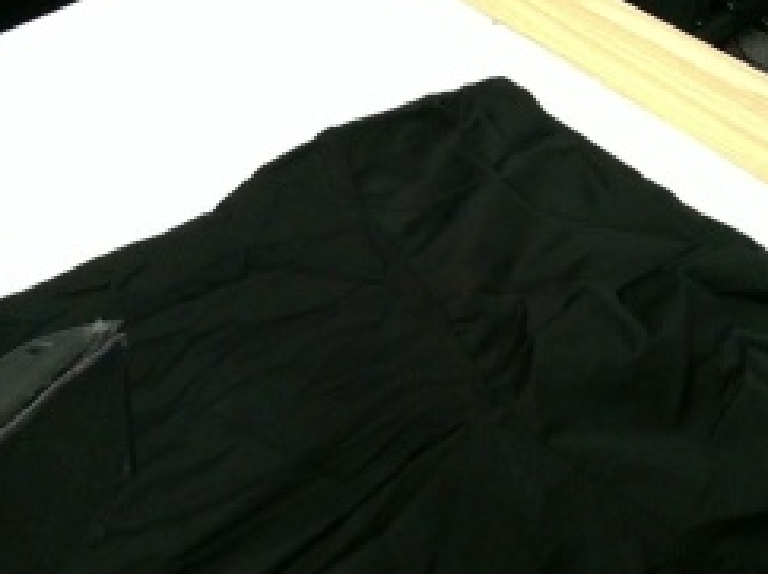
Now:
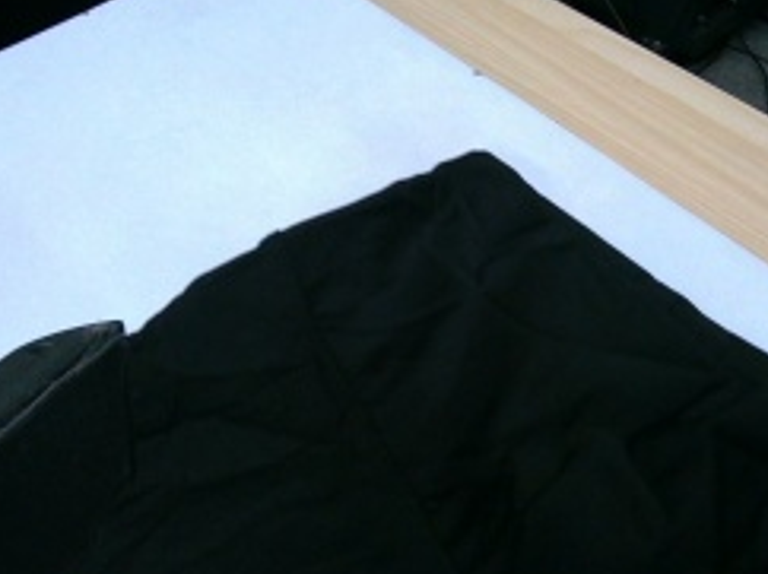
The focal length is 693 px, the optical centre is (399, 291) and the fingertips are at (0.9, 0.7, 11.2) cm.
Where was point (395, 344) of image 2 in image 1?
[428, 216]
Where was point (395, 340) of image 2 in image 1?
[428, 213]
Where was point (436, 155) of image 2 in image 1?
[461, 80]
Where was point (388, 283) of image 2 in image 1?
[422, 172]
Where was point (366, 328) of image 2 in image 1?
[404, 204]
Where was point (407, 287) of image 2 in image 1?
[438, 174]
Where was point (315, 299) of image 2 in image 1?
[362, 183]
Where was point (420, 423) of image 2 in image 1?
[450, 271]
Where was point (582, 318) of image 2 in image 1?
[582, 203]
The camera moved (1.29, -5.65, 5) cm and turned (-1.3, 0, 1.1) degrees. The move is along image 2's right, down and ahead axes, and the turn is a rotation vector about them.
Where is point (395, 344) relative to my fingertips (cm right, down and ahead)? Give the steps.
Match in image 1: (428, 216)
Lens distortion: small
Corrected for the turn = (428, 216) rotated by (1.3, 0, -1.1) degrees = (426, 200)
Disparity in y = 200 - 344 = -144 px
Pixels from centre = 200 - 291 = -91 px
Depth = (focal length · move down - pixels from centre · move ahead) / disparity = (693 · (-5.65) - (-91) · 5) / (-144) = (-3915.45 - (-455)) / (-144) = -3460.45 / (-144) = 24.0 cm
Right of the camera = (x - centre x) · depth / focal length = (395 - 399) · 24.0 / 693 = -0.1 cm
Down from the camera = (y - centre y) · depth / focal length = (344 - 291) · 24.0 / 693 = 1.8 cm
Offset = (right, down, depth) - fingertips = (-0.1, 1.8, 24.0) - (0.9, 0.7, 11.2) = (-1.0, 1.1, 12.8) cm
Between the fingers? no
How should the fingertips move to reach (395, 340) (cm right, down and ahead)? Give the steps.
Match in image 1: (428, 213)
Lens distortion: small
Corrected for the turn = (428, 213) rotated by (1.3, 0, -1.1) degrees = (426, 196)
Disparity in y = 196 - 340 = -144 px
Pixels from centre = 196 - 291 = -95 px
Depth = (focal length · move down - pixels from centre · move ahead) / disparity = (693 · (-5.65) - (-95) · 5) / (-144) = (-3915.45 - (-475)) / (-144) = -3440.45 / (-144) = 23.9 cm
Right of the camera = (x - centre x) · depth / focal length = (395 - 399) · 23.9 / 693 = -0.1 cm
Down from the camera = (y - centre y) · depth / focal length = (340 - 291) · 23.9 / 693 = 1.7 cm
Offset = (right, down, depth) - fingertips = (-0.1, 1.7, 23.9) - (0.9, 0.7, 11.2) = (-1.0, 1.0, 12.7) cm
Between the fingers? no
